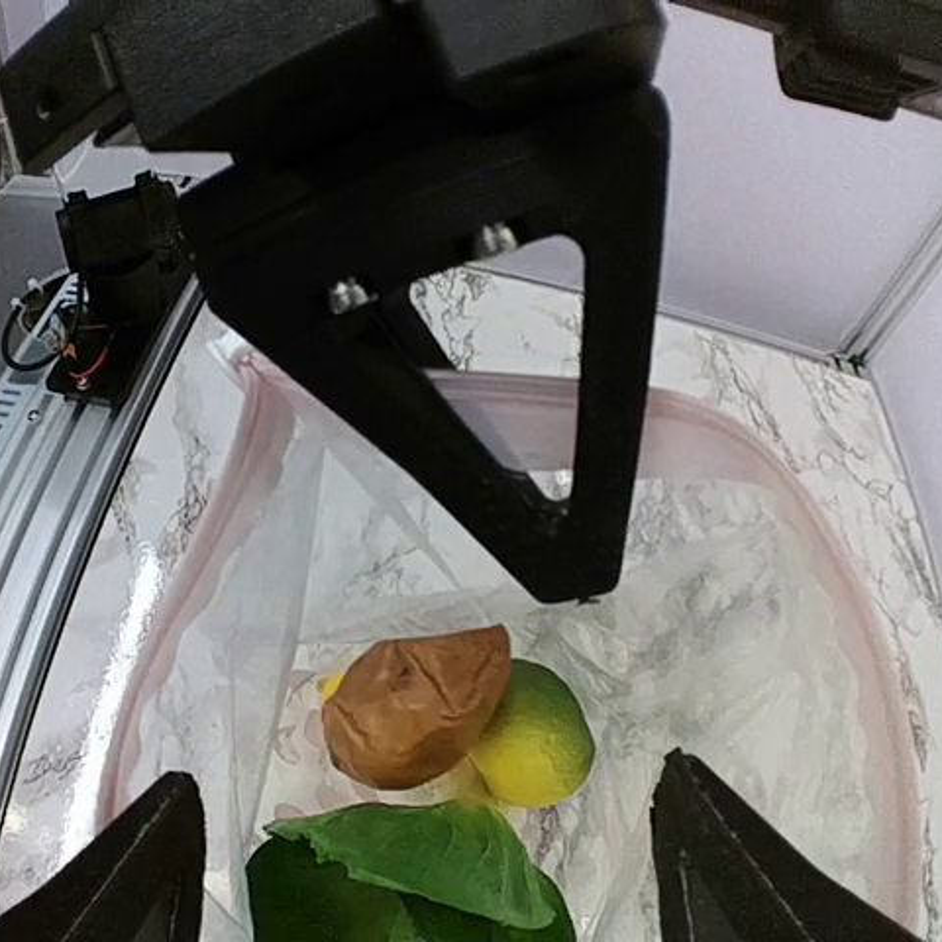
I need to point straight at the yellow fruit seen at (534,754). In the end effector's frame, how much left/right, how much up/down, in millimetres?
51 mm right, 145 mm down
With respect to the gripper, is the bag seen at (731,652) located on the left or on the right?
Right
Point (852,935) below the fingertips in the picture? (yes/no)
Yes
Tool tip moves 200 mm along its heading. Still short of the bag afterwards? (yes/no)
Yes
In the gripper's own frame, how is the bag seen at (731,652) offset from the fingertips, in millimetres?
226 mm right, 223 mm down, 272 mm forward
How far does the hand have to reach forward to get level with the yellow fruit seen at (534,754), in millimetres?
130 mm
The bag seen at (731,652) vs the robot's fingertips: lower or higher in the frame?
Higher
